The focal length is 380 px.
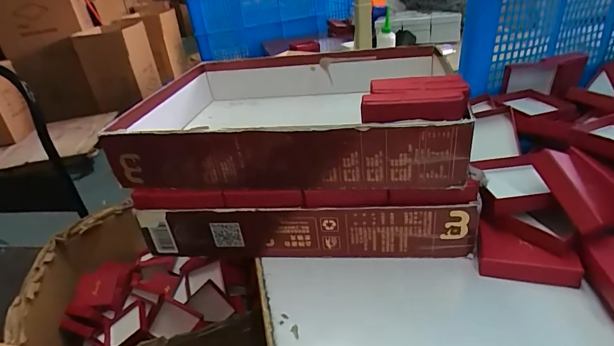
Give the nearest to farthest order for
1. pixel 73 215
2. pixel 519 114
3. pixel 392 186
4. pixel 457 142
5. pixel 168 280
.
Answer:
pixel 457 142
pixel 392 186
pixel 519 114
pixel 168 280
pixel 73 215

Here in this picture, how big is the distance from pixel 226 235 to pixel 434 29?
1.078 meters

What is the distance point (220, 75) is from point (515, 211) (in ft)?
1.699

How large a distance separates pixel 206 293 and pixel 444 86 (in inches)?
27.60

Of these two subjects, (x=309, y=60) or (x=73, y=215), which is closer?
(x=309, y=60)

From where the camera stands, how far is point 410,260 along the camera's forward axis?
43.6 centimetres

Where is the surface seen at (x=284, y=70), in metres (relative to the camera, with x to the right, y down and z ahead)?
(-0.038, -0.176, 0.651)

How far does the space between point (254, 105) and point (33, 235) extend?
1310mm

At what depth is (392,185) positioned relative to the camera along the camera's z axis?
0.389 m

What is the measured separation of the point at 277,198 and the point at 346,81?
308mm

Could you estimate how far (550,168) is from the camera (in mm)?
419

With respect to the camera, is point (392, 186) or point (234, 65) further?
point (234, 65)

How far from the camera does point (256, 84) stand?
672 millimetres

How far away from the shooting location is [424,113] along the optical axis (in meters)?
0.341

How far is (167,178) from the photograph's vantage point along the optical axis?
17.22 inches

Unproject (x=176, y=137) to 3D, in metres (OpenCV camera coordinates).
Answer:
(-0.141, -0.038, 0.409)

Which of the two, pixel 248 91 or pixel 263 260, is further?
pixel 248 91

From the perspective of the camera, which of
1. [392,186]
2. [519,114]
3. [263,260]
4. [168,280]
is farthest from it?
[168,280]

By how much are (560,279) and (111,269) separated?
1011 millimetres

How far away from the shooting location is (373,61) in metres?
0.604

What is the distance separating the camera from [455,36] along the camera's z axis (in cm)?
123.0

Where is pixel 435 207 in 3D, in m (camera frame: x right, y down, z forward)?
(0.134, 0.036, 0.395)

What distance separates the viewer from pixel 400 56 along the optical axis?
58.7cm
